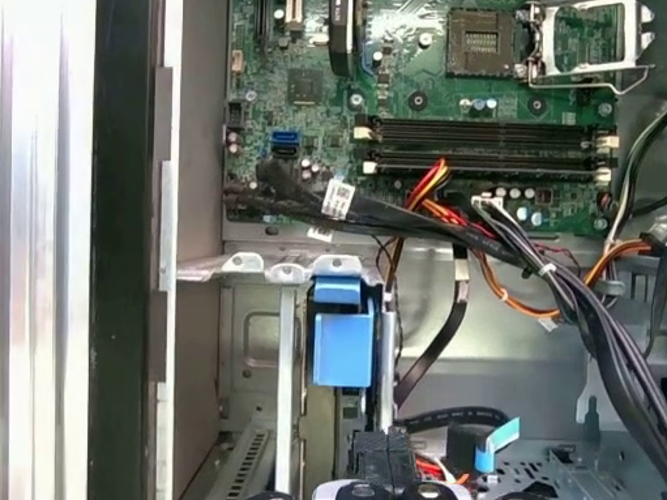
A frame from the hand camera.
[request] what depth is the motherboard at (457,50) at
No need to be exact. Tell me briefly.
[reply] 32 centimeters.
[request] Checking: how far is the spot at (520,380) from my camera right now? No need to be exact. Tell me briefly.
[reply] The spot at (520,380) sits about 35 centimeters away.
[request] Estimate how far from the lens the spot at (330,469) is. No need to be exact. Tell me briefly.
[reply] 20 centimeters.
